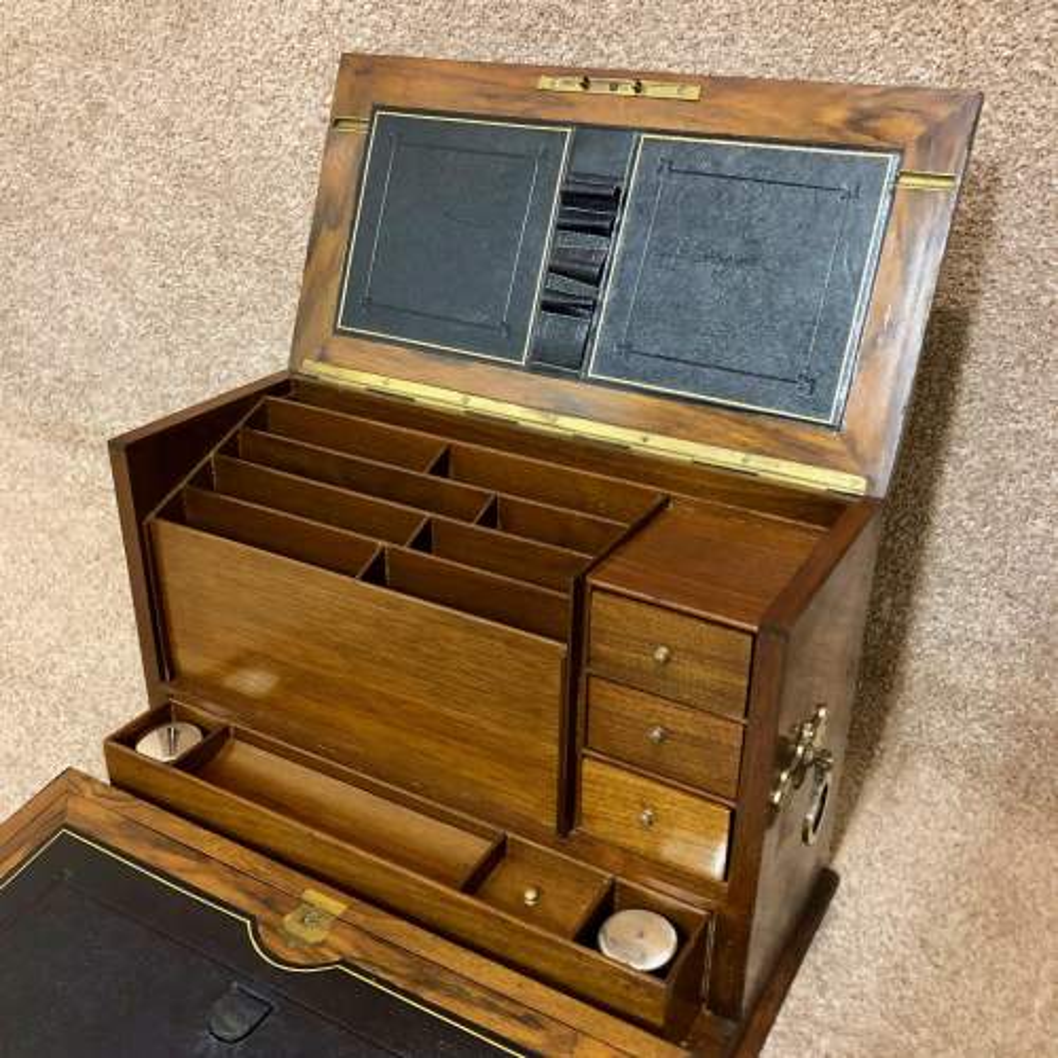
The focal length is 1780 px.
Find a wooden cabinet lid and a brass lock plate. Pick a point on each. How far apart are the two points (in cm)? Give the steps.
Wooden cabinet lid: pixel (635, 252), depth ≈ 108.3 cm
Brass lock plate: pixel (312, 919), depth ≈ 97.5 cm
Gap in the image plane ≈ 42.5 cm
Depth gap = 108.3 - 97.5 = 10.8 cm
Distance = √(gap in the image plane² + depth gap²) = √(42.5² + 10.8²) = 43.9 cm
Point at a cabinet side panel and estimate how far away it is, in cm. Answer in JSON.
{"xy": [796, 703], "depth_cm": 94.5}
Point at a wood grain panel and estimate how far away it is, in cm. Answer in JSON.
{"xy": [369, 676], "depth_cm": 104.1}
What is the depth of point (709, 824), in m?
0.967
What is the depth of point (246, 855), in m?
1.014
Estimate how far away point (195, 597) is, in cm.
109.6
